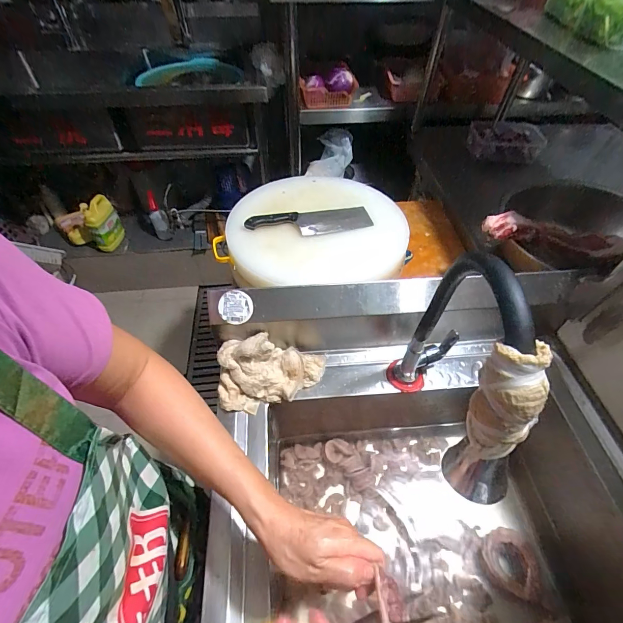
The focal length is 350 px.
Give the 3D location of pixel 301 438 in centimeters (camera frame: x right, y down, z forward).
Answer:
(-1.8, 22.9, 63.3)

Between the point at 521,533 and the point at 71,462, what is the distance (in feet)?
2.07

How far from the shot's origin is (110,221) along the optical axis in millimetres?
1343

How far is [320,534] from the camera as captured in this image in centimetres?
31.0

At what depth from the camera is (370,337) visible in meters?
0.56

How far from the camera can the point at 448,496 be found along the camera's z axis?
59.0 cm

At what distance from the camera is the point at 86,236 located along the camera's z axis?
4.385ft

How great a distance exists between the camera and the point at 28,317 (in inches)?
8.44

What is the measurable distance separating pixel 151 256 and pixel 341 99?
38.26 inches

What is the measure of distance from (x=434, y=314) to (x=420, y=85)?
0.83 m

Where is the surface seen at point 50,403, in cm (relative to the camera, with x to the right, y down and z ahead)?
(-14.7, 5.2, 19.7)

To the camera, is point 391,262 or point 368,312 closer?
point 368,312

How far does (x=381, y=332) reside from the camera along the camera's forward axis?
55.2cm

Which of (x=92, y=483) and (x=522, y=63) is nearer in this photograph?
(x=92, y=483)

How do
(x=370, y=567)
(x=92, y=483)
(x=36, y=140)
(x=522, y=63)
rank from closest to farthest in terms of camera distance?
(x=92, y=483) → (x=370, y=567) → (x=522, y=63) → (x=36, y=140)

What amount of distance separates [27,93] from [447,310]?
47.39 inches

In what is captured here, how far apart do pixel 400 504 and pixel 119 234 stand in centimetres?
137.8

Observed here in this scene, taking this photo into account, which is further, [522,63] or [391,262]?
[522,63]

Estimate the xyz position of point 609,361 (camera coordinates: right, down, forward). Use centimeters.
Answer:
(40.4, 6.8, 47.6)

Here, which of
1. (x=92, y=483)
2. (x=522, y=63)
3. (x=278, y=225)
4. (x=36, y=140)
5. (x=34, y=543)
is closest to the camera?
(x=34, y=543)

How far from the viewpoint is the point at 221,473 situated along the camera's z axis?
13.01 inches

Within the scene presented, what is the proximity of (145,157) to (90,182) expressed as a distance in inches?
15.28

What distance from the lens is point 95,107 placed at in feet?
3.08
